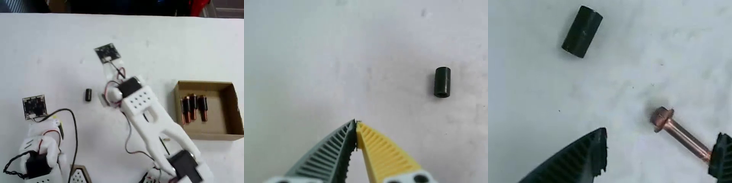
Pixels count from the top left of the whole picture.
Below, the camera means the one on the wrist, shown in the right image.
The breadth of the sleeve at 582,31 is about 0.019 metres.
In the real world, the longest dimension of the sleeve at 582,31 is about 0.036 metres.
From the viewpoint of this photo, the bolt at 683,134 is 0.223 metres away.
Taking depth into account, the bolt at 683,134 and the sleeve at 582,31 are 0.110 metres apart.
